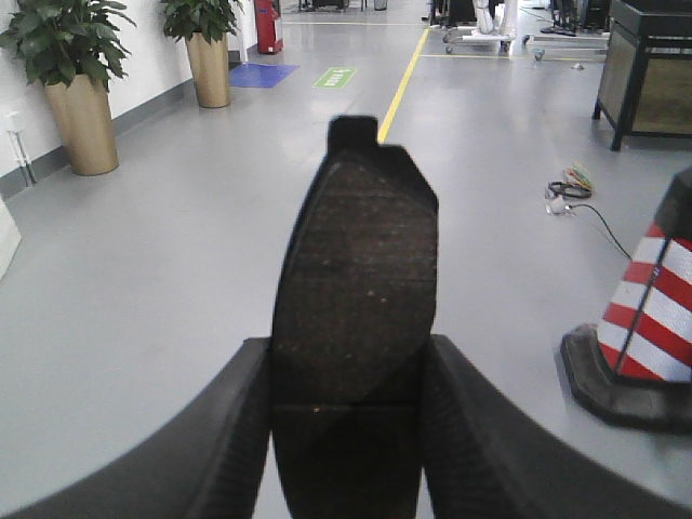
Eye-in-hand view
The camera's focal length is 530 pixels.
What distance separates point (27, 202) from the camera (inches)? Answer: 103.1 in
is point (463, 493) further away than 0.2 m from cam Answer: no
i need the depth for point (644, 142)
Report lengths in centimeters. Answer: 319.4 cm
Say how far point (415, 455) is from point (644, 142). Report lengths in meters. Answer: 3.604 m
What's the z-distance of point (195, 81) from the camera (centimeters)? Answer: 394.1 cm
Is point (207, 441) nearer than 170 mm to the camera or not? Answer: yes
